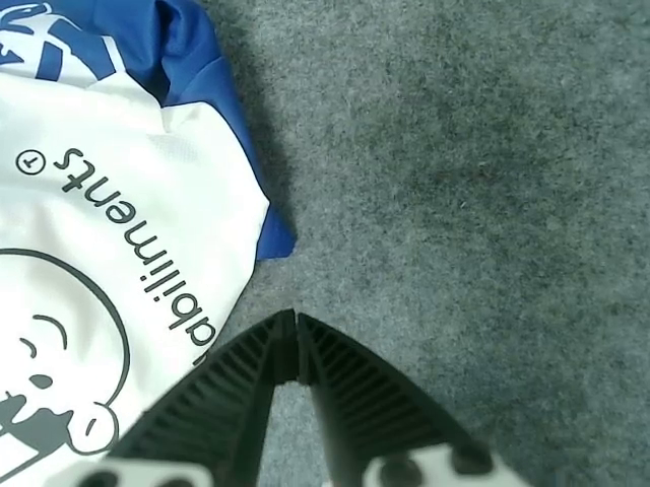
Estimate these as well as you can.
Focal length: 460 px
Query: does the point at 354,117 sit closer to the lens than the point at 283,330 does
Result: No.
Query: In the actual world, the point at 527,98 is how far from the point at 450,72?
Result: Approximately 1.7 inches.
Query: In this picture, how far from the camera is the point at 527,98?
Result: Approximately 9.5 inches.
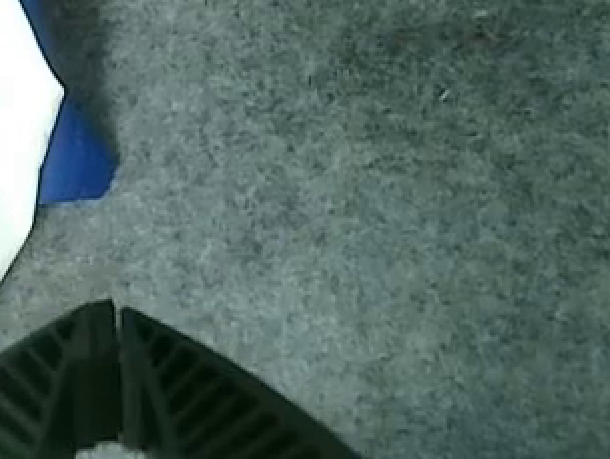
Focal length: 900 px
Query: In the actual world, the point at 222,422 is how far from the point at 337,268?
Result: Approximately 6.0 inches.
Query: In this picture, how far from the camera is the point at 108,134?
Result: Approximately 9.7 inches.
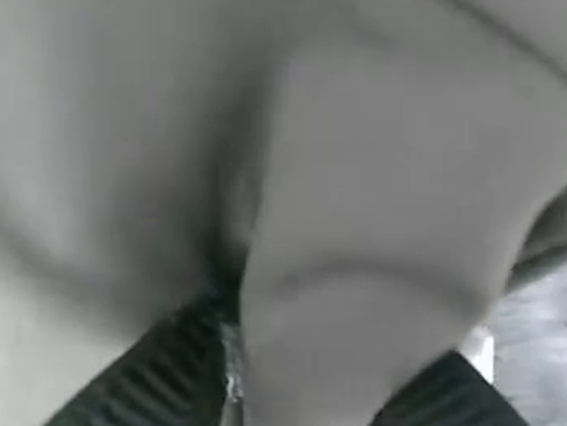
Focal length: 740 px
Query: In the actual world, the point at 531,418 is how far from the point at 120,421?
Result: Approximately 2.8 inches.
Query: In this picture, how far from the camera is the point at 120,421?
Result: Approximately 3.9 inches.
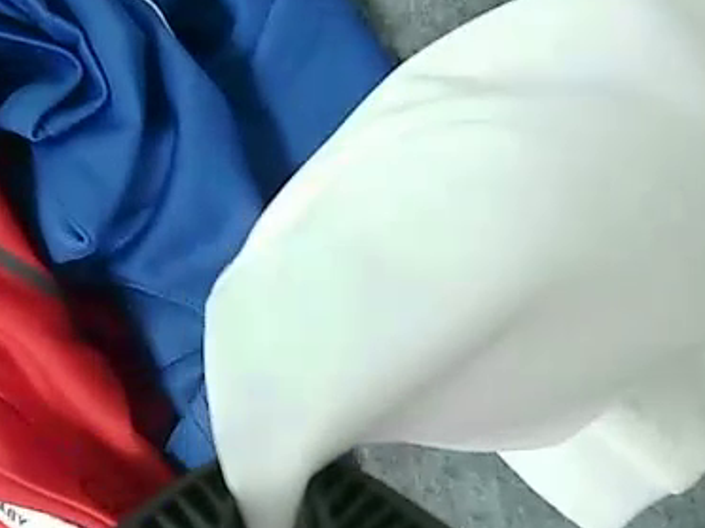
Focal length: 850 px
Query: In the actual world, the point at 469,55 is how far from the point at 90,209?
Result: Approximately 3.9 inches.
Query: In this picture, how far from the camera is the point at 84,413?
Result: Approximately 8.2 inches.
